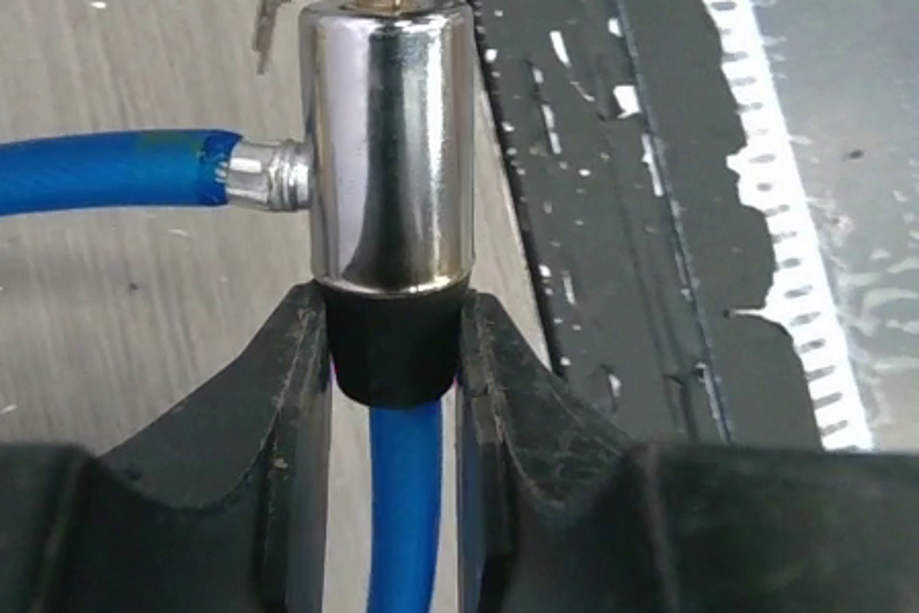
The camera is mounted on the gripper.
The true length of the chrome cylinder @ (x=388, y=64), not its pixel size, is four centimetres.
